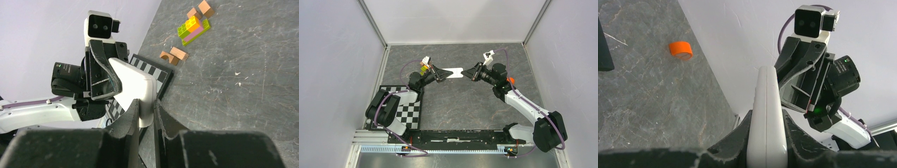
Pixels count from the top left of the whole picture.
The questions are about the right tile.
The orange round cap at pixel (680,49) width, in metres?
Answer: 0.055 m
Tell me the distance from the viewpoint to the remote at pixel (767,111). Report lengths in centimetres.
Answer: 9.8 cm
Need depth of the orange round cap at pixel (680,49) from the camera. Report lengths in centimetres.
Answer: 49.4 cm
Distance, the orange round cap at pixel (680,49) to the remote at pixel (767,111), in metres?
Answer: 0.477 m
